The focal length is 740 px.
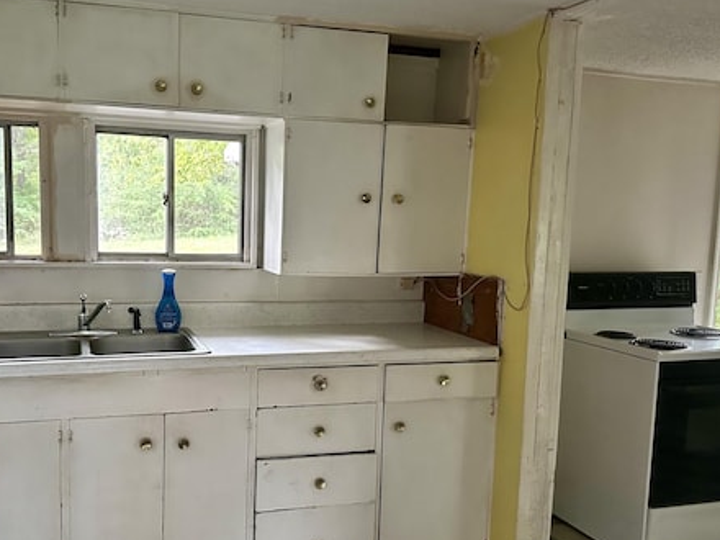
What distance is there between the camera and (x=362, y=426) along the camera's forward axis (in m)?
2.75

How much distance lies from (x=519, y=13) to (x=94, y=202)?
1732 mm

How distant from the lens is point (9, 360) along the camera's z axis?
2.31 meters

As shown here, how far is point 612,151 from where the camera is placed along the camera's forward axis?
370cm

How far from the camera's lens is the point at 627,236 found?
3.78 meters

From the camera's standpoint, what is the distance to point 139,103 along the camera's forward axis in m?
2.60

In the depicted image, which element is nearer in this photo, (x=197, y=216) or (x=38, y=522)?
(x=38, y=522)

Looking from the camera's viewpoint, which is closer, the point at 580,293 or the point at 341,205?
the point at 341,205

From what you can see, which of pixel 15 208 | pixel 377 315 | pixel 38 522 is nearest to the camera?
pixel 38 522

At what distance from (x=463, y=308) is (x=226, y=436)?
1.15m

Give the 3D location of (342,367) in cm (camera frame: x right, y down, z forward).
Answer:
(-6, 35, 270)

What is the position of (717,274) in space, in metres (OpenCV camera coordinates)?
(1.83, 0.03, 4.01)

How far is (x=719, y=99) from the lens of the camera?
390 cm

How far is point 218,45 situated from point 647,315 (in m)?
2.39

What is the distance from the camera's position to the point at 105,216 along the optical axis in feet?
9.62

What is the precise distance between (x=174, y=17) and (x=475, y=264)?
149cm

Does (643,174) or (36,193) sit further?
(643,174)

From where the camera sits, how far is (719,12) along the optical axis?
258 centimetres

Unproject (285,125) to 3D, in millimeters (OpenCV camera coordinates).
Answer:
(-283, -544, 2813)

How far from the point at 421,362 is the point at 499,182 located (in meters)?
0.75

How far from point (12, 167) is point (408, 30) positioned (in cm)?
161

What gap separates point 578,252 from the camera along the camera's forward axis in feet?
12.1

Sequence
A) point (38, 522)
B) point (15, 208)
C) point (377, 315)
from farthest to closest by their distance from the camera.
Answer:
point (377, 315)
point (15, 208)
point (38, 522)
